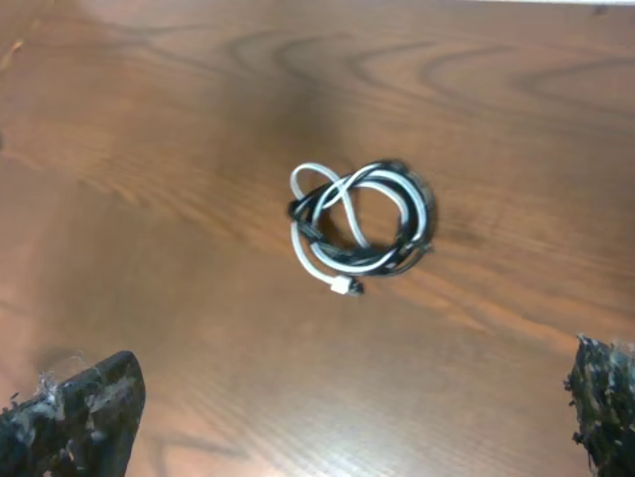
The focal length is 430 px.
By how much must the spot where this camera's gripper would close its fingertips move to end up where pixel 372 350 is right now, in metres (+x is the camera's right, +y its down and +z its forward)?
(0.043, 0.065, 0.285)

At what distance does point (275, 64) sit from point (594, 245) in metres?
0.425

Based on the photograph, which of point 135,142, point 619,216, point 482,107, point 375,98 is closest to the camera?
point 619,216

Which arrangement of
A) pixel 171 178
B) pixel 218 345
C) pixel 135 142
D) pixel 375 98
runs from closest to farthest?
pixel 218 345 → pixel 375 98 → pixel 171 178 → pixel 135 142

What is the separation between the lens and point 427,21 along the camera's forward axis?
48.4cm

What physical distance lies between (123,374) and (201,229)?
0.429 meters

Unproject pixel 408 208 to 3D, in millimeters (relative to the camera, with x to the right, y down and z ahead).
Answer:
(85, -28, 397)

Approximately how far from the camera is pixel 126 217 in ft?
1.854

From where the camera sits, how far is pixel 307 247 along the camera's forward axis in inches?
17.49

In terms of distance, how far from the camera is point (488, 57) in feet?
1.427

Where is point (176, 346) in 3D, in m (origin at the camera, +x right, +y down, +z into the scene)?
(-0.148, 0.114, 0.465)

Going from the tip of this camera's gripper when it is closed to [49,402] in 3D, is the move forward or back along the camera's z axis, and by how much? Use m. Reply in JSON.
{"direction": "back", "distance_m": 0.020}

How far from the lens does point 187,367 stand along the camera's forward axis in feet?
1.480

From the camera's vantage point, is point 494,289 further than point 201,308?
No

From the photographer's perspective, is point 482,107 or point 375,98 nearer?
point 482,107

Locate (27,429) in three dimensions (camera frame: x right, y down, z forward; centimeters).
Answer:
(-4.5, 2.9, 6.9)

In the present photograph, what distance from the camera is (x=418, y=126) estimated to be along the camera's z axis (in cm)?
44.1

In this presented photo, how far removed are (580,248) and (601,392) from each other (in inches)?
12.05

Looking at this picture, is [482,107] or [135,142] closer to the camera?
[482,107]

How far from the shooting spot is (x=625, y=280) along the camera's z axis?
0.318 m

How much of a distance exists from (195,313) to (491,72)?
0.401 metres

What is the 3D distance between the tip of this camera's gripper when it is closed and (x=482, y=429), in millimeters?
283

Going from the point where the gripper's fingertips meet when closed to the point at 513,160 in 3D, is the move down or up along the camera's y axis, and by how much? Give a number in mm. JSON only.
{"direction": "up", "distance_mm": 107}

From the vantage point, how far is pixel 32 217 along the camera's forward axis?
64.4 centimetres

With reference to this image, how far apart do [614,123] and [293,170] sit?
31.7cm

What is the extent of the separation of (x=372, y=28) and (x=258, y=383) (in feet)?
1.386

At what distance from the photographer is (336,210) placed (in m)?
0.445
